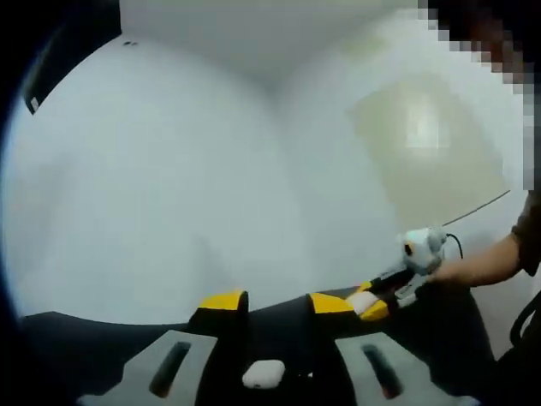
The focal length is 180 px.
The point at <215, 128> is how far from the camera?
That's 0.836 meters.

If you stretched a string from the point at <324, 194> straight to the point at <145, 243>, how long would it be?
Just about 0.840 meters.

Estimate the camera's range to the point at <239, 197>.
Its depth is about 0.792 meters.

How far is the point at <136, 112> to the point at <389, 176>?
The distance is about 1.132 meters.

